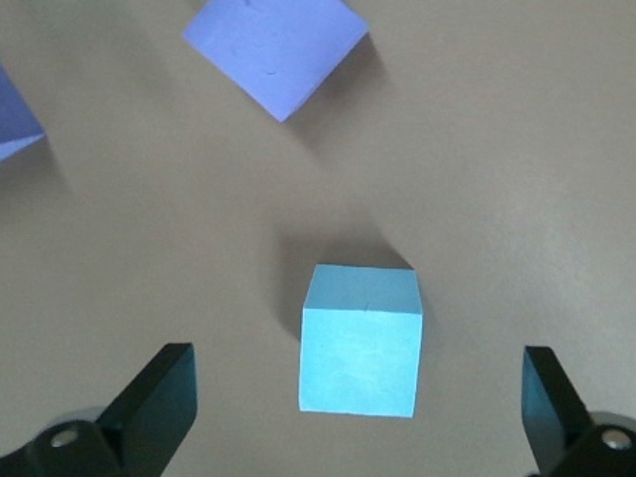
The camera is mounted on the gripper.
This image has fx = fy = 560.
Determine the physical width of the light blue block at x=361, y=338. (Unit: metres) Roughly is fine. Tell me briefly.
About 0.06 m across.

